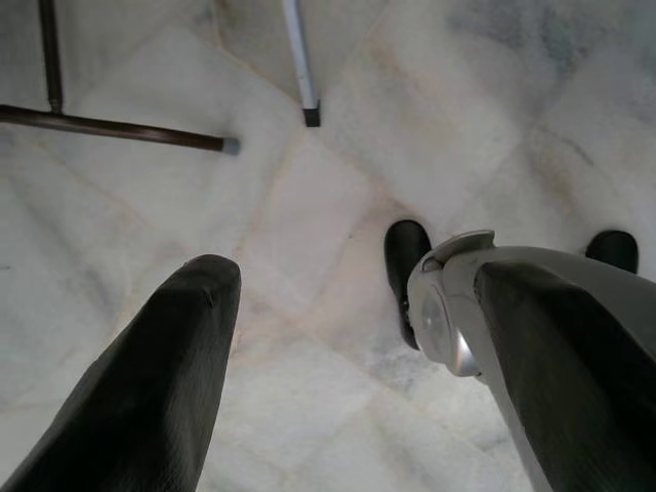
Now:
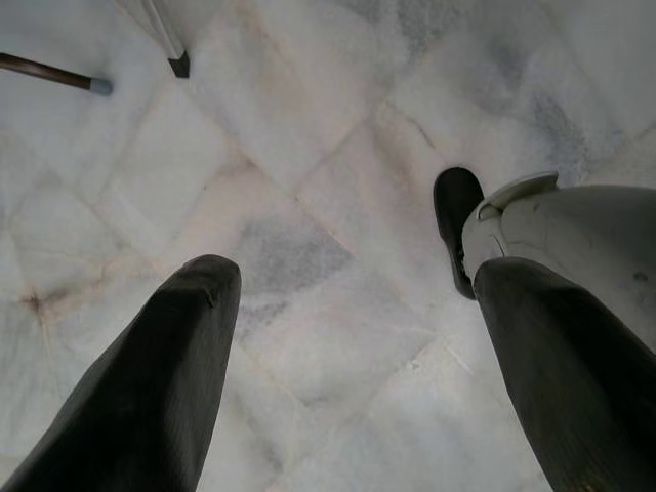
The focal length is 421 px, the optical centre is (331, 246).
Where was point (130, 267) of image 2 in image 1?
[272, 332]
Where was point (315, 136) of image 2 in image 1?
[466, 170]
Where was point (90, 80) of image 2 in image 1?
[221, 140]
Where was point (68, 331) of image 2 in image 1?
hidden
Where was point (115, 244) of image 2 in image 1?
[253, 310]
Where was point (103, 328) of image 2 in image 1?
[244, 402]
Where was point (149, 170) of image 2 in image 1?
[286, 227]
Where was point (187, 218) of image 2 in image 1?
[333, 272]
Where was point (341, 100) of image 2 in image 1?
[491, 130]
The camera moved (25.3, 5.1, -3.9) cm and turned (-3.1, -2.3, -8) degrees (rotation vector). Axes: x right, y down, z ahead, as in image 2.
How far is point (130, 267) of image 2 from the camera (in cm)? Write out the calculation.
Match in image 1: (272, 332)
Lens distortion: small
Corrected for the turn = (272, 332) rotated by (3.1, 2.3, 8) degrees = (280, 300)
Shift in x = 280 - 130 = 150 px
Pixels from centre = 280 - 331 = -51 px
Depth = (focal length * move right - pixels from centre * move ahead) / shift = (421 * 25.3 - (-51) * (-3.9)) / 150 = (10651.3 - 198.9) / 150 = 10452.4 / 150 = 69.7 cm
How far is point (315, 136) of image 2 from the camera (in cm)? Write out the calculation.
Match in image 1: (466, 170)
Lens distortion: small
Corrected for the turn = (466, 170) rotated by (3.1, 2.3, 8) degrees = (497, 166)
Shift in x = 497 - 315 = 182 px
Pixels from centre = 497 - 331 = 166 px
Depth = (focal length * move right - pixels from centre * move ahead) / shift = (421 * 25.3 - 166 * (-3.9)) / 182 = (10651.3 - (-647.4)) / 182 = 11298.7 / 182 = 62.1 cm
